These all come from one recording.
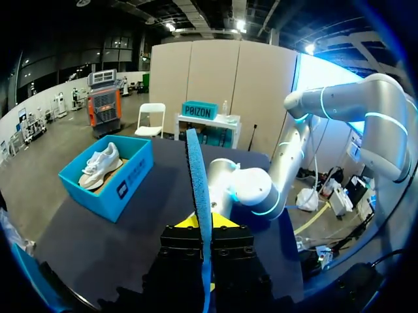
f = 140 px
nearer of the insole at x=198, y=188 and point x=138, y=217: The insole at x=198, y=188.
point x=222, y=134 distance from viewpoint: 171 centimetres.
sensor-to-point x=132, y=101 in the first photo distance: 493 centimetres.
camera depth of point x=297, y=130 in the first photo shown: 40 centimetres.
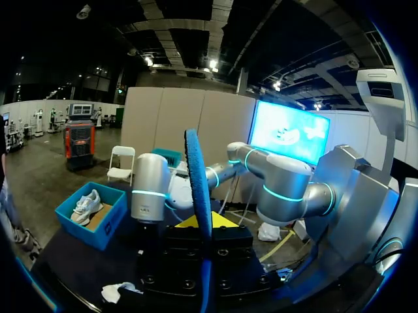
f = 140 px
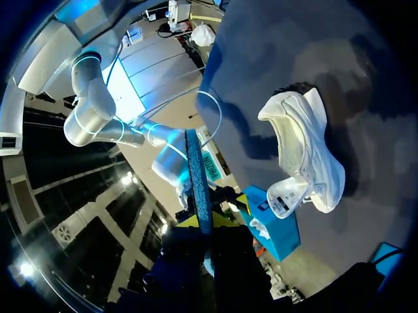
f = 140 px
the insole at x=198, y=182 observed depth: 8 centimetres.
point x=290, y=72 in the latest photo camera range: 20 centimetres.
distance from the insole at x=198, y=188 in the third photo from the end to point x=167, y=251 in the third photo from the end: 5 centimetres.
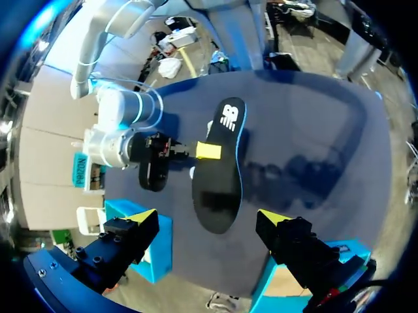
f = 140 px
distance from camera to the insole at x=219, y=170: 23 centimetres.
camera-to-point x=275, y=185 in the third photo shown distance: 24 centimetres.
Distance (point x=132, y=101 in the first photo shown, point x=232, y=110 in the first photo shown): 503 centimetres.
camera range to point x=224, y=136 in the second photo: 214 centimetres.
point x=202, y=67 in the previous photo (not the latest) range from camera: 191 centimetres.
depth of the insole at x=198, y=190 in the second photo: 8 centimetres.
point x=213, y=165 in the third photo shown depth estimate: 189 centimetres.
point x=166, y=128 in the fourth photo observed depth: 60 centimetres.
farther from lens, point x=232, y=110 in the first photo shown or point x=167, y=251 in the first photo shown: Point x=232, y=110 in the first photo shown.
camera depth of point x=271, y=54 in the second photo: 312 centimetres.
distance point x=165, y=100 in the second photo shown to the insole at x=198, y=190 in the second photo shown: 244 centimetres.
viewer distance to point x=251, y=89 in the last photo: 46 centimetres.
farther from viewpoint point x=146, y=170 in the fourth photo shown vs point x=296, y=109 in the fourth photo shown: Point x=296, y=109 in the fourth photo shown.
